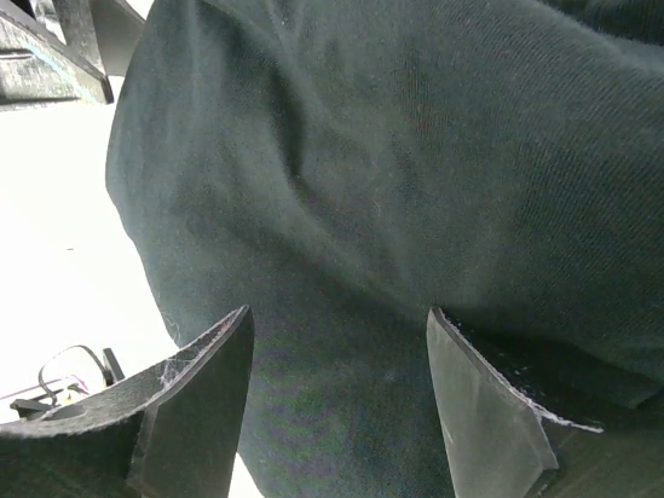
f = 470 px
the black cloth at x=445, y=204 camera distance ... 121 mm
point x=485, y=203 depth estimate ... 111 mm
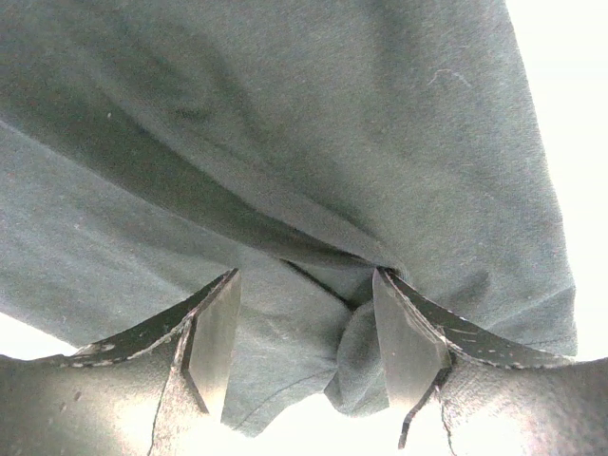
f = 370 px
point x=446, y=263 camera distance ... 152 mm
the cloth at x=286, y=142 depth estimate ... 121 mm
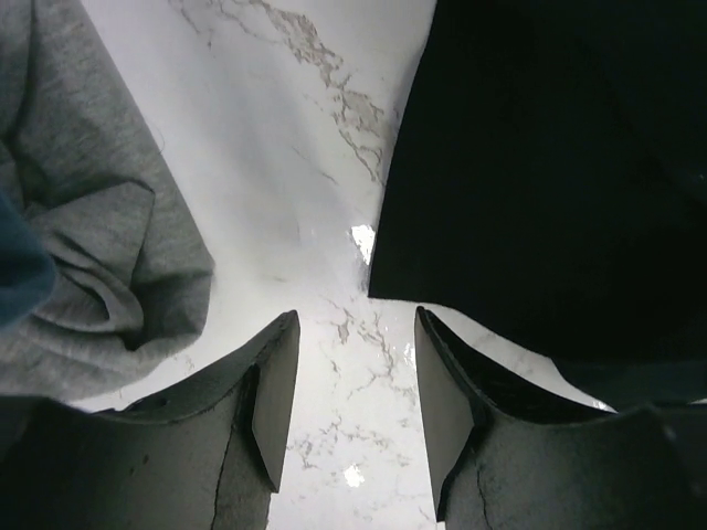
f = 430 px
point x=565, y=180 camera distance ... 165 mm
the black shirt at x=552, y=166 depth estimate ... 162 mm
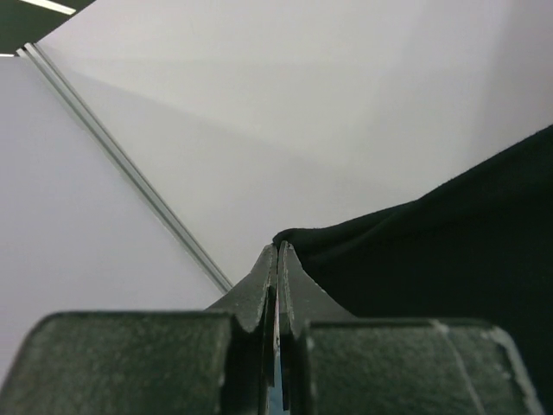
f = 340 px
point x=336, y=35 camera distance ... 728 mm
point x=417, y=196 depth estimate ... 909 mm
